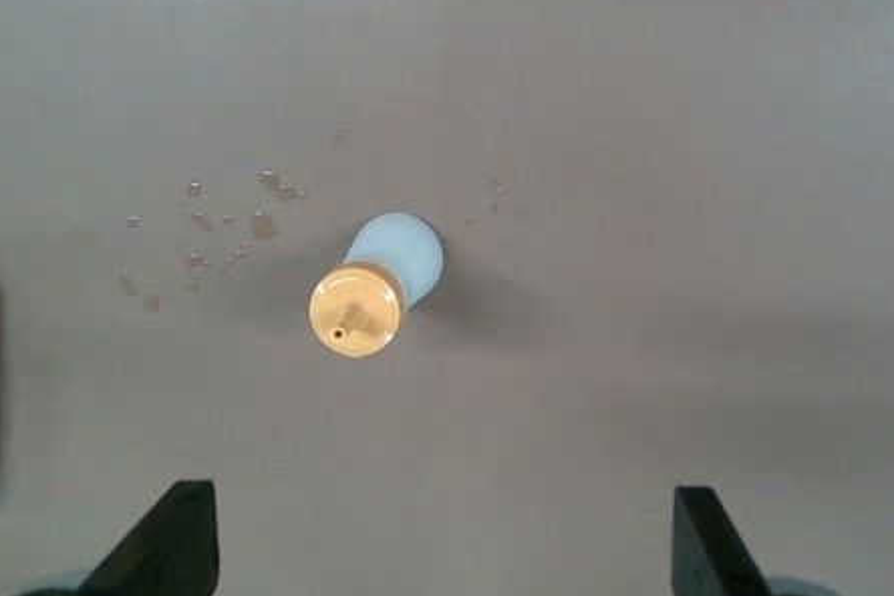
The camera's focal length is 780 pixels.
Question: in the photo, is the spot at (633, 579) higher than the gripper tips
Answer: no

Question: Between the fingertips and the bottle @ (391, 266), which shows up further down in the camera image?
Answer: the fingertips

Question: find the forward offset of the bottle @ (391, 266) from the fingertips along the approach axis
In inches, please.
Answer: 12.8 inches

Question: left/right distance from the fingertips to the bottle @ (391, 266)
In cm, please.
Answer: left: 5.5 centimetres

